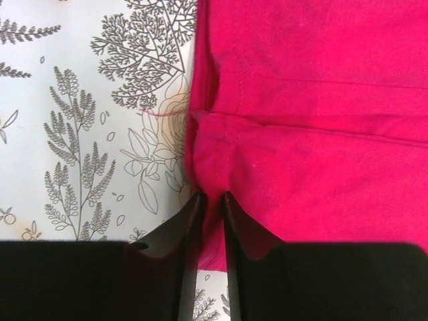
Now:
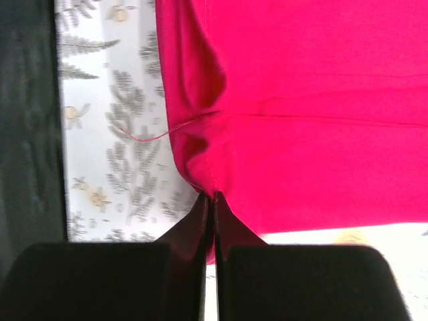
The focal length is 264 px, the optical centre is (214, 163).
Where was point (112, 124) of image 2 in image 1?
[51, 139]
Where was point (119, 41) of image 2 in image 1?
[59, 27]
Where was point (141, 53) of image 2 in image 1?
[91, 45]
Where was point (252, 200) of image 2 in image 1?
hidden
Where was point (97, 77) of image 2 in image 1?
[28, 75]
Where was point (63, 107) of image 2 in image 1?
out of view
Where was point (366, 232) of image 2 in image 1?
hidden
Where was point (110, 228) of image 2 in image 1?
hidden
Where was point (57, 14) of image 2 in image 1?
out of view
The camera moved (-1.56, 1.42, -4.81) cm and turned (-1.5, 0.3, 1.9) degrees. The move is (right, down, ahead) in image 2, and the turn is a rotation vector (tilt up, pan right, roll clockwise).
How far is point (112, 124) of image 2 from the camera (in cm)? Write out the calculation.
Match in image 1: (51, 139)
Lens distortion: small
Corrected for the turn = (51, 139) rotated by (1.5, -0.3, -1.9) degrees = (48, 137)
Parallax in x = 48 - 112 = -64 px
Pixels from centre = 48 - 214 = -166 px
Depth = (focal length * move right - pixels from centre * move ahead) / parallax = (264 * (-1.56) - (-166) * (-4.81)) / (-64) = (-411.84 - 798.46) / (-64) = -1210.3 / (-64) = 18.9 cm
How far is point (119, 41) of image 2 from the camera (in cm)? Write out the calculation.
Match in image 1: (59, 27)
Lens distortion: small
Corrected for the turn = (59, 27) rotated by (1.5, -0.3, -1.9) degrees = (50, 23)
Parallax in x = 50 - 119 = -69 px
Pixels from centre = 50 - 214 = -164 px
Depth = (focal length * move right - pixels from centre * move ahead) / parallax = (264 * (-1.56) - (-164) * (-4.81)) / (-69) = (-411.84 - 788.84) / (-69) = -1200.68 / (-69) = 17.4 cm
